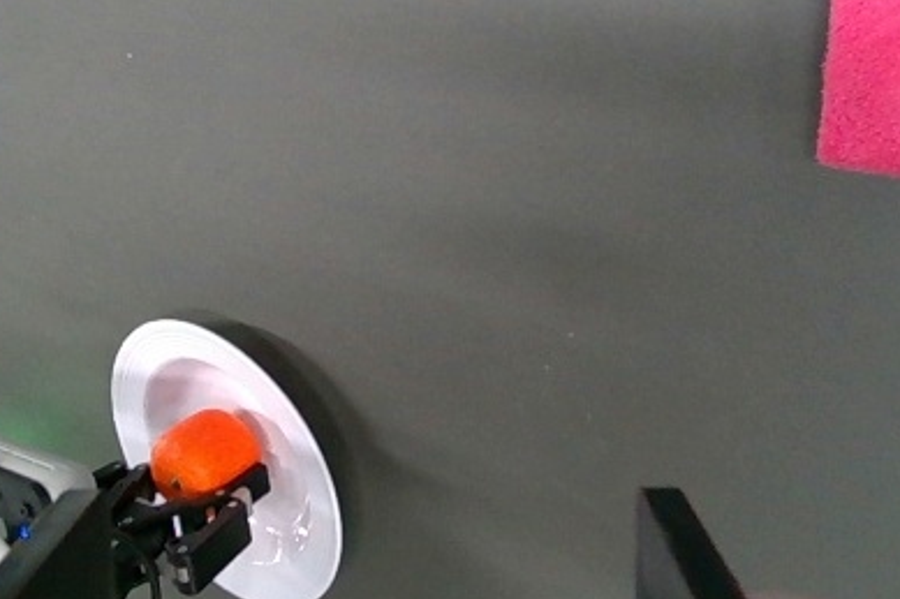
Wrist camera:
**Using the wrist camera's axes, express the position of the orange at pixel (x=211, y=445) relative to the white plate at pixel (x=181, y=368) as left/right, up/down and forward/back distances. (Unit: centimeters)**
right by 3.0, down by 4.3, back by 3.8

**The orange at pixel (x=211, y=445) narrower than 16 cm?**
Yes

